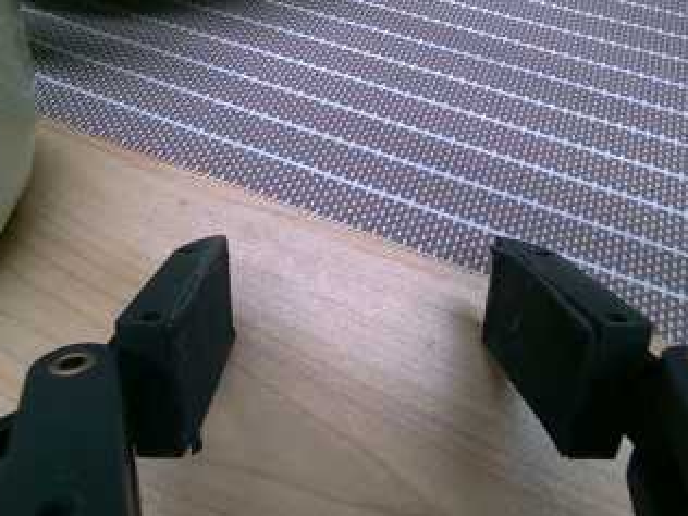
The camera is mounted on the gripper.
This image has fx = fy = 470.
**In this picture, how far from the camera is the point at (403, 373)?
A. 10.3cm
B. 17.8cm
C. 30.9cm**
A. 10.3cm

**Please tell me the depth of the point at (395, 120) as seen from the camera.
A. 7.2cm
B. 13.9cm**
B. 13.9cm

**What's the camera's distance to the point at (427, 342)?
A. 5.2cm
B. 10.6cm
C. 44.7cm
D. 21.8cm**
B. 10.6cm

**Does the striped placemat at (517, 127) lie farther from the camera than the point at (569, 384)?
A. No
B. Yes**
B. Yes

**Guess how far the point at (649, 462) is from the lens.
A. 6.3cm
B. 9.3cm**
A. 6.3cm

